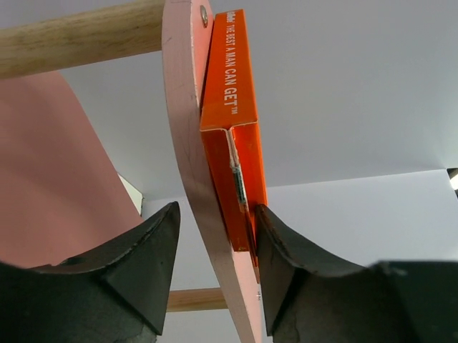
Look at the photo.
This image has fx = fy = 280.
Operator: How wide must the gripper open to fit around the orange pack? Use centimetres.
Robot: 2.5
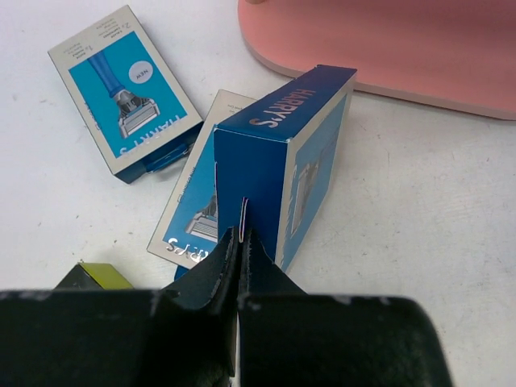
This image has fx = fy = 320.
Operator: How wide must the gripper open to fit around the blue-and-white pack at [140, 117]? Use centimetres.
Robot: 11.1
